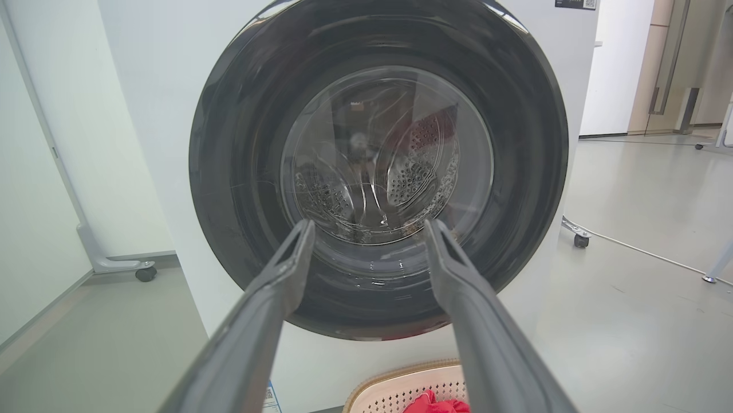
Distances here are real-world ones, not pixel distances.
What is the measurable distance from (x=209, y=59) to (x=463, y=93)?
0.980 ft

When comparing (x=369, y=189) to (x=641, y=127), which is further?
(x=641, y=127)

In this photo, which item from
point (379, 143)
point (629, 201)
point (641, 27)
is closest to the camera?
point (379, 143)

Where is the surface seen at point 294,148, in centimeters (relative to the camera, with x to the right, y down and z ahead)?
(-9.4, -9.0, 36.0)

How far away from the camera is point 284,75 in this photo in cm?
29.7

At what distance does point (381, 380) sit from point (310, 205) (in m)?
0.325

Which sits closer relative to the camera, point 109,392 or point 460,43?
point 460,43

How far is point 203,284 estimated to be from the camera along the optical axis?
1.323ft

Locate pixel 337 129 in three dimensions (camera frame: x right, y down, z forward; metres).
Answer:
(-0.040, -0.119, 0.373)

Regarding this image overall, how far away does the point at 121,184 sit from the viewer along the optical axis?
98.1 cm

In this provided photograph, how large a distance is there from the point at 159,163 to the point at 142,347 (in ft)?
2.236

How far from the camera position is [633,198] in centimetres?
148.6

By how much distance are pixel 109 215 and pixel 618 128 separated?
14.335 feet

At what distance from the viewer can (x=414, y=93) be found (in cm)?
35.9

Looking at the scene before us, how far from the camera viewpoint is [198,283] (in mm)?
401

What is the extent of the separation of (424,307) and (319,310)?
0.537 ft

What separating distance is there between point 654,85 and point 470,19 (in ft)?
13.613

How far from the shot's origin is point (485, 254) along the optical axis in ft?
1.453

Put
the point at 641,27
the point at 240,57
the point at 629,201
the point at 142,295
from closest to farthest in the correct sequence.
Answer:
1. the point at 240,57
2. the point at 142,295
3. the point at 629,201
4. the point at 641,27

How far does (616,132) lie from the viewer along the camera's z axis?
3.033 metres

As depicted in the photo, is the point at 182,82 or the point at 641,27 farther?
the point at 641,27

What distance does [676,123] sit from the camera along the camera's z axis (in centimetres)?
286.6

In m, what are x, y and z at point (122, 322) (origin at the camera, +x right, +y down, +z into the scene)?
(-0.755, 0.319, 0.824)
